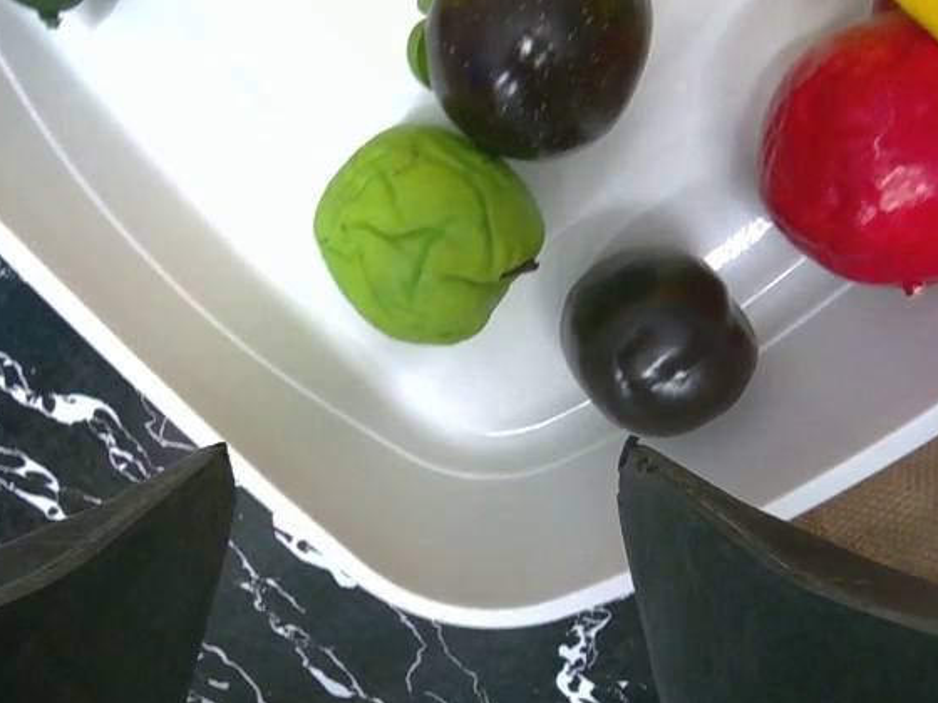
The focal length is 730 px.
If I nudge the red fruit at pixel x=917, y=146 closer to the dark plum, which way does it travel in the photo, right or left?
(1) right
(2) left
(2) left
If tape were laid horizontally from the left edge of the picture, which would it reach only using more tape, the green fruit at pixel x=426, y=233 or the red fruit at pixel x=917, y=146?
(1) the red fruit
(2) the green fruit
(1) the red fruit
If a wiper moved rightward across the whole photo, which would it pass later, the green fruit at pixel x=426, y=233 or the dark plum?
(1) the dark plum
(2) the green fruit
(1) the dark plum
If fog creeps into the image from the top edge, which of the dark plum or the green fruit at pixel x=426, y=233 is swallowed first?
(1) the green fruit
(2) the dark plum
(1) the green fruit
